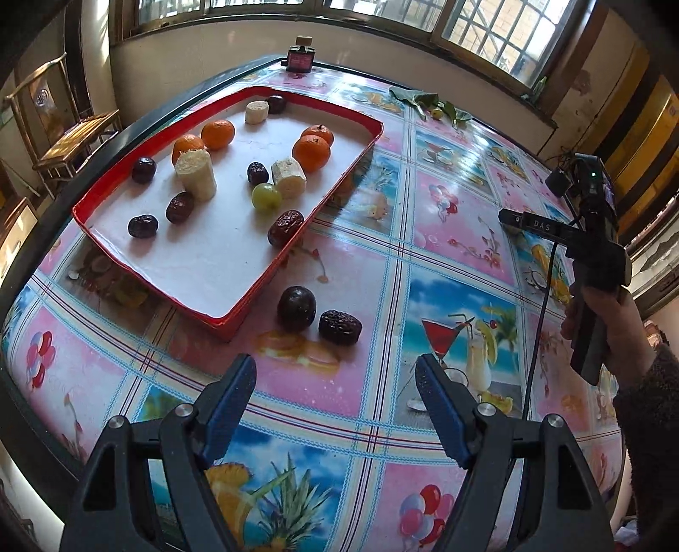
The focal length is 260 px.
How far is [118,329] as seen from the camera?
0.408 ft

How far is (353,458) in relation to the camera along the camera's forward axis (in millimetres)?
120

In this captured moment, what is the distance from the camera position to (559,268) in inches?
10.42

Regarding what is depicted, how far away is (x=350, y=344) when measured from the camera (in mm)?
152

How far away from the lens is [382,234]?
0.689 feet

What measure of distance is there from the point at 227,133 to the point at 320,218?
0.133 m

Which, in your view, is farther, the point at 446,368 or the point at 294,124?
the point at 294,124

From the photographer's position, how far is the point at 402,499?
0.362ft

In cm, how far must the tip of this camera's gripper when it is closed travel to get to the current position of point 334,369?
2.2

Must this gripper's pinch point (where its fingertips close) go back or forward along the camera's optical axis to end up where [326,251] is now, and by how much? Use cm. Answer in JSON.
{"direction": "forward", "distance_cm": 5.8}

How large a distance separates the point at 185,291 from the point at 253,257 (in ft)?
0.171

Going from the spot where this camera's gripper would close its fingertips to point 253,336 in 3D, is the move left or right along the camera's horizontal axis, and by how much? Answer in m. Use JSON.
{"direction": "left", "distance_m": 0.049}

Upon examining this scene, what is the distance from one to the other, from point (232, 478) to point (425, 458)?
10.9 centimetres

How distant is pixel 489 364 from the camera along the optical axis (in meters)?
0.172

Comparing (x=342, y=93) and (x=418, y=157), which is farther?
(x=342, y=93)

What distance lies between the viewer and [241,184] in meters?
0.202

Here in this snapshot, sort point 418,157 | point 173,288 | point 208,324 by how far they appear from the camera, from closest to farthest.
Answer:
1. point 208,324
2. point 173,288
3. point 418,157

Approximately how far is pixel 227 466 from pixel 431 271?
0.195m

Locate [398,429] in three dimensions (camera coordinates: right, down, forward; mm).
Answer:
(36, 83, 133)

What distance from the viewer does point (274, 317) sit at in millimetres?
157

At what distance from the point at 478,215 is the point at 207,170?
0.276 meters

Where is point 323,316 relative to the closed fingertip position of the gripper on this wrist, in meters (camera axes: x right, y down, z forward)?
(-0.008, -0.018, 0.022)

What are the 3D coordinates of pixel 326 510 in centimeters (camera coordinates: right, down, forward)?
(-0.5, 11.7, 10.1)

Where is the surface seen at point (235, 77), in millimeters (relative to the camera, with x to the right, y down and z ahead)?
(-186, -383, 338)

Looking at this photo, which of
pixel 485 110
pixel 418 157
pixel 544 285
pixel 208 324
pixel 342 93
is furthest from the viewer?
pixel 485 110

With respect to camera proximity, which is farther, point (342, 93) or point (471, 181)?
point (342, 93)

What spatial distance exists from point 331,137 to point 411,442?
0.864ft
